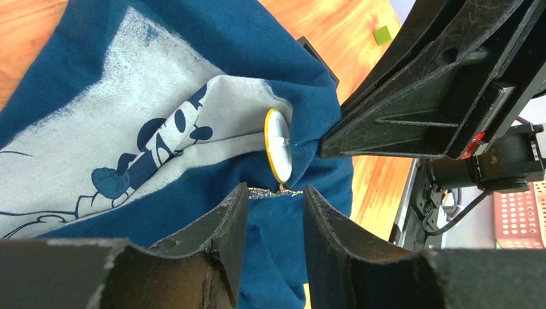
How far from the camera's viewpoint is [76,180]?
13.7 cm

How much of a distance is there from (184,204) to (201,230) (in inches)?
3.61

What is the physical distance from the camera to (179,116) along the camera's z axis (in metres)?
0.161

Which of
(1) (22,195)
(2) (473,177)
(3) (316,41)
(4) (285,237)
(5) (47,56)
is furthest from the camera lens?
(2) (473,177)

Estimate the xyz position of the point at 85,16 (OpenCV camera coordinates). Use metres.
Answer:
(-0.109, -0.080, 0.156)

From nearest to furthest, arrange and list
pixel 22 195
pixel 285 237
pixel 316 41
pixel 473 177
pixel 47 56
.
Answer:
1. pixel 22 195
2. pixel 47 56
3. pixel 285 237
4. pixel 316 41
5. pixel 473 177

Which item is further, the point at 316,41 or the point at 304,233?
the point at 316,41

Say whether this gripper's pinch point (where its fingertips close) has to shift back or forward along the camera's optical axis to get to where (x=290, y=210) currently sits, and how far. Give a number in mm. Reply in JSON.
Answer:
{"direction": "forward", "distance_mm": 86}

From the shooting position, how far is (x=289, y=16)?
32.8 cm

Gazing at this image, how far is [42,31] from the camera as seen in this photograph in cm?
16.8

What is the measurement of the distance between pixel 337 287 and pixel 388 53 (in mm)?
140

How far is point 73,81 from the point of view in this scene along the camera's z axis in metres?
0.162

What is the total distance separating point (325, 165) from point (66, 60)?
0.172 m

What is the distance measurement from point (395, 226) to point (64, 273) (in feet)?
1.323

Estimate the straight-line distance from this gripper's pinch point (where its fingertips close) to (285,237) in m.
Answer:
0.090

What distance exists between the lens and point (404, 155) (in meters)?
0.172

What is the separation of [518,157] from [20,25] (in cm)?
51.4

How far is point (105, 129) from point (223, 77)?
77 mm

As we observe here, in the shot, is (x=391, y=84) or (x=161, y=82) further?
(x=161, y=82)

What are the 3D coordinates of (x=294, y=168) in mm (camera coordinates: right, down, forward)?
(10, 7, 162)

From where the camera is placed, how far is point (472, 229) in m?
0.561

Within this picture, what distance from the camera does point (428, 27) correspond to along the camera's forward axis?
0.475ft

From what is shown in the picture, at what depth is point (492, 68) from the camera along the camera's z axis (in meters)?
0.134

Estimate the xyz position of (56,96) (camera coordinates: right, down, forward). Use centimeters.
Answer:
(-12.7, -3.5, 15.8)

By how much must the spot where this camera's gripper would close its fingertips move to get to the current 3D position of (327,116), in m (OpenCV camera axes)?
(0.029, -0.040, 0.007)

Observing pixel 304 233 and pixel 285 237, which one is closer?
pixel 304 233

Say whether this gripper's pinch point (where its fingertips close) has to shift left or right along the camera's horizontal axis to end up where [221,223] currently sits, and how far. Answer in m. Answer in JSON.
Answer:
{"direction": "left", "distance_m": 0.017}
